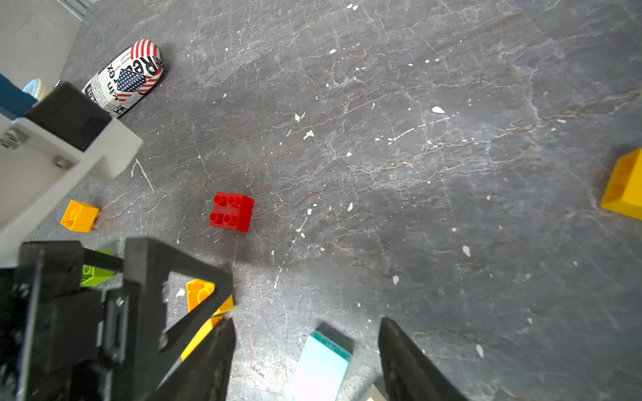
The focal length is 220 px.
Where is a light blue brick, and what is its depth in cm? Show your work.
Position in the image: (321, 368)
Edge pixels: (297, 363), (343, 381)
Size in pixels = sqrt((343 - 297)^2 + (381 - 363)^2) = 49 px
Physical size: about 3.3 cm
Distance = focal length * physical size / size in pixels = 220 * 3.3 / 49 = 14.8 cm
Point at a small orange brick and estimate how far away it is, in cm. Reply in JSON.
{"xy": [79, 215], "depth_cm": 28.7}
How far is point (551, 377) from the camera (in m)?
0.13
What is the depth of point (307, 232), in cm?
19.7
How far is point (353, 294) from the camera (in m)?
0.17
